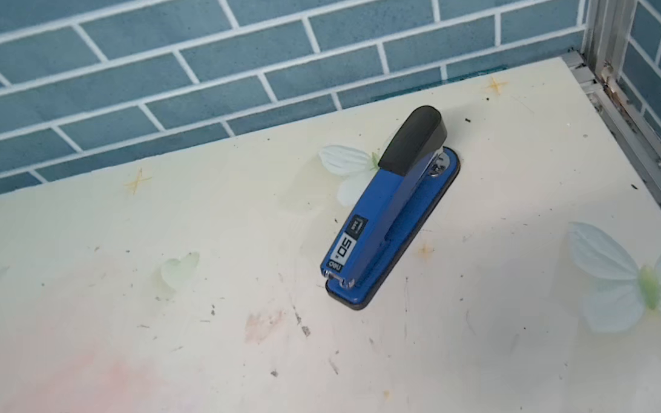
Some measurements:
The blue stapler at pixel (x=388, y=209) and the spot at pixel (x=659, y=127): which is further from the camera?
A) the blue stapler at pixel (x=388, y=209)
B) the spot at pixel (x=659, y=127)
B
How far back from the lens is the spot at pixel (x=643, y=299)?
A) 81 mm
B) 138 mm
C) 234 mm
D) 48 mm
C
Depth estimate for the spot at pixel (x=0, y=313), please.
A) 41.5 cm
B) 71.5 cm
A
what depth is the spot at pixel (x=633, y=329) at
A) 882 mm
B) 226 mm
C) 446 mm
B
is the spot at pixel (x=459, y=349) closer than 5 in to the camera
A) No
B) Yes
A
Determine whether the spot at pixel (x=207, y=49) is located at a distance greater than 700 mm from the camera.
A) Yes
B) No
B
